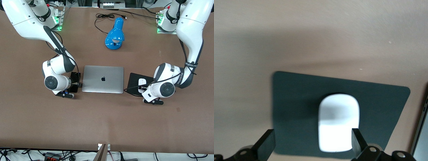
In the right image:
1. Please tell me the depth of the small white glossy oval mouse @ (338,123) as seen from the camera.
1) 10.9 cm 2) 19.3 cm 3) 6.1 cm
2)
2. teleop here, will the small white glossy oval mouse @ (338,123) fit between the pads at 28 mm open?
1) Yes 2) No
2)
